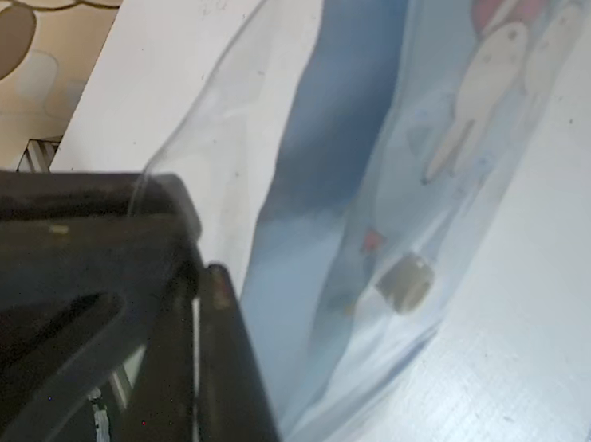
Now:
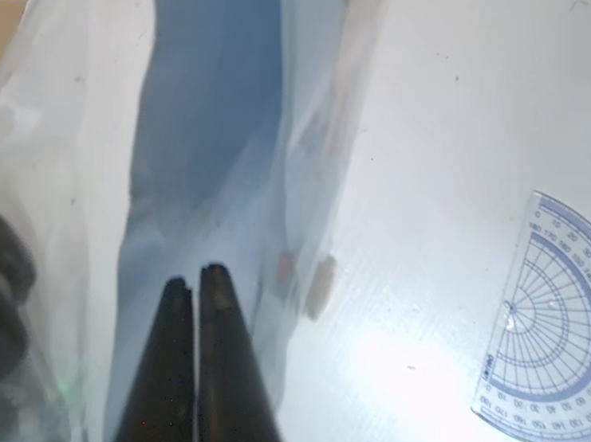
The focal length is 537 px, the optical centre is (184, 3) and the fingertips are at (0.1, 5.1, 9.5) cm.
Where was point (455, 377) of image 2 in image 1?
[559, 436]
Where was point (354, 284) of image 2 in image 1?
[448, 323]
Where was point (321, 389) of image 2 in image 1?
[405, 429]
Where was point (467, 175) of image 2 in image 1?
[581, 224]
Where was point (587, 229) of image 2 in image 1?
out of view
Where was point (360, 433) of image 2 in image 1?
out of view
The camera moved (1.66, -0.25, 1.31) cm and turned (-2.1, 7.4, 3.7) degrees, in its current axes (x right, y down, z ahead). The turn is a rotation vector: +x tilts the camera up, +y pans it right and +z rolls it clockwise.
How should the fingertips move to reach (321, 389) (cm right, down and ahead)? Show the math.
Match in image 1: (405, 429)
Lens distortion: small
Without the rotation = (405, 429) rotated by (2.1, -7.4, -3.7) degrees = (347, 368)
Disparity in x = 347 - 321 = 26 px
Pixels from centre = 347 - 184 = 163 px
Depth = (focal length * move right - pixels from centre * move ahead) / disparity = (537 * 1.66 - 163 * 1.31) / 26 = (891.42 - 213.53) / 26 = 677.89 / 26 = 26.1 cm
Right of the camera ≈ 6.6 cm
Down from the camera ≈ 17.6 cm
From the fingertips = (right, down, depth) - fingertips = (6.6, 17.6, 26.1) - (0.1, 5.1, 9.5) = (6.5, 12.5, 16.6) cm
Is that point where the fingertips would close? no
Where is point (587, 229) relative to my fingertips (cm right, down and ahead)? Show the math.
Match in image 1: out of view, so can't triangulate
Depth ≈ 20.5 cm
Right of the camera ≈ 15.4 cm
Down from the camera ≈ 8.1 cm
From the fingertips = (right, down, depth) - fingertips = (15.4, 8.1, 20.5) - (0.1, 5.1, 9.5) = (15.3, 3.0, 11.0) cm
Is that point where the fingertips would close? no
